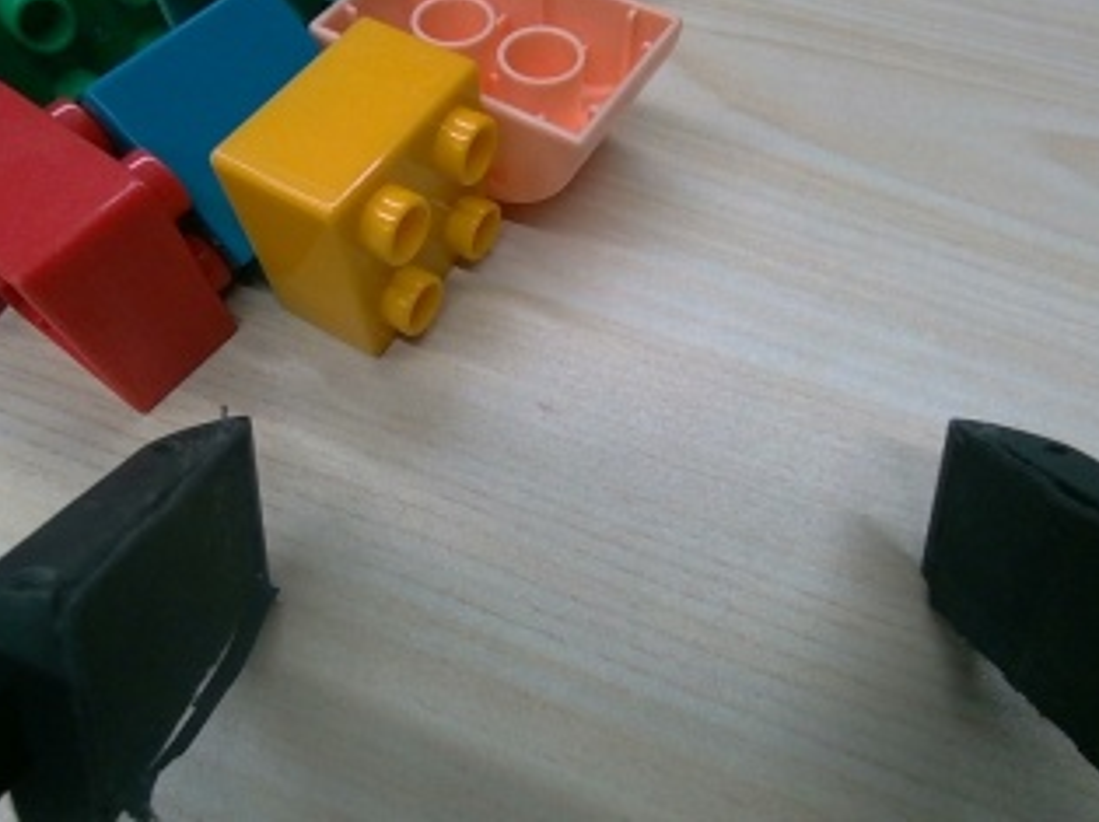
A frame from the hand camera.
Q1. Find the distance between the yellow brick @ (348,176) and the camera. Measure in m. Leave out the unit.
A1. 0.089

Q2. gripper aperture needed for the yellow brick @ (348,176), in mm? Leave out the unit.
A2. 40

